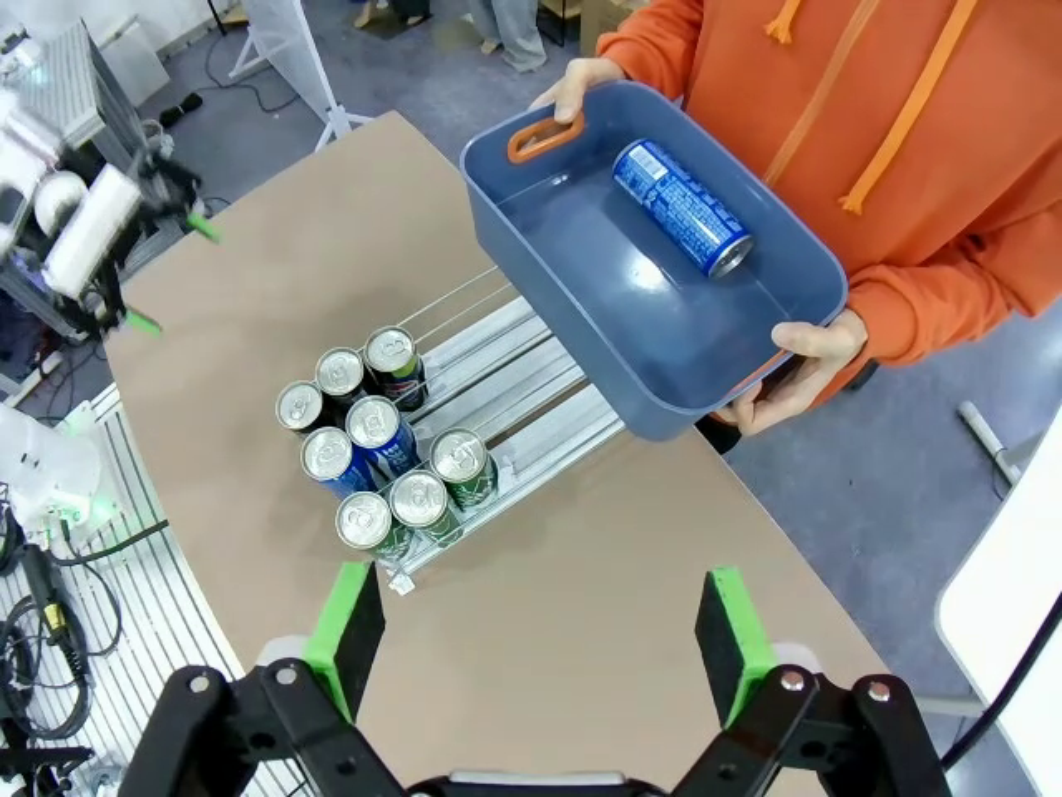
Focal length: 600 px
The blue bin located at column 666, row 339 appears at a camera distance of 49 centimetres.
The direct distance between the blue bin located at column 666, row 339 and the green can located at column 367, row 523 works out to 31 centimetres.
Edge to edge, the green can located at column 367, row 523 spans 5 centimetres.
